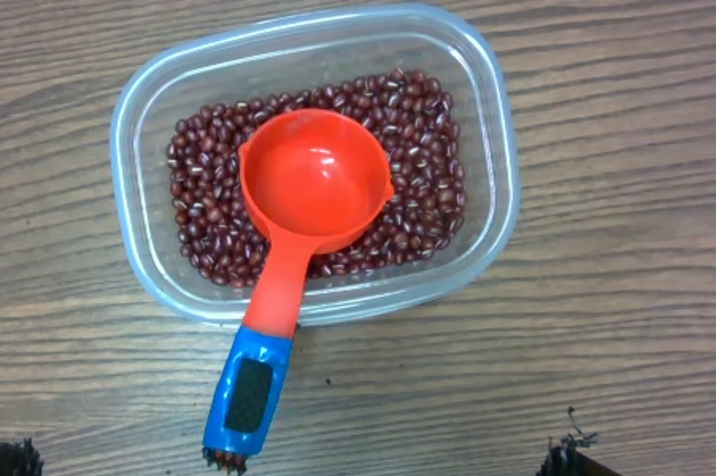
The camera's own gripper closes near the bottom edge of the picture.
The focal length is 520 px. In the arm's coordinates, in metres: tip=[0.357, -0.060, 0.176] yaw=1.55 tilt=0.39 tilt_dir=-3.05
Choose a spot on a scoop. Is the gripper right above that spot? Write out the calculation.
Scoop: pixel (315, 172)
Where the gripper would land: (308, 335)
Error right in the image: about 0.003 m
Error up in the image: about 0.082 m
Image right, in the arm's axes = (cos(yaw), sin(yaw)) = (cos(1.55), sin(1.55)) = (0.021, 1.000)
Image up, in the arm's axes = (-sin(yaw), cos(yaw)) = (-1.000, 0.021)
Move = error right * image right + error up * image up = 0.003 * (0.021, 1.000) + 0.082 * (-1.000, 0.021) = (-0.082, 0.005) m
Target = tip + move = (0.357, -0.060) + (-0.082, 0.005) = (0.275, -0.055) m
Length of the move = sqrt((-0.082)^2 + 0.005^2) = 0.082 m
Lined up (within 0.02 m)? 0.082 >= 0.02, so no
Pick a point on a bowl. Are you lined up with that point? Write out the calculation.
Bowl: pixel (297, 53)
Where the gripper would land: (308, 335)
Error right in the image: about -0.005 m
Error up in the image: about 0.126 m
Image right, in the arm's axes = (cos(yaw), sin(yaw)) = (cos(1.55), sin(1.55)) = (0.021, 1.000)
Image up, in the arm's axes = (-sin(yaw), cos(yaw)) = (-1.000, 0.021)
Move = error right * image right + error up * image up = -0.005 * (0.021, 1.000) + 0.126 * (-1.000, 0.021) = (-0.126, -0.002) m
Target = tip + move = (0.357, -0.060) + (-0.126, -0.002) = (0.231, -0.062) m
Length of the move = sqrt((-0.126)^2 + (-0.002)^2) = 0.126 m
Lined up (within 0.02 m)? 0.126 >= 0.02, so no
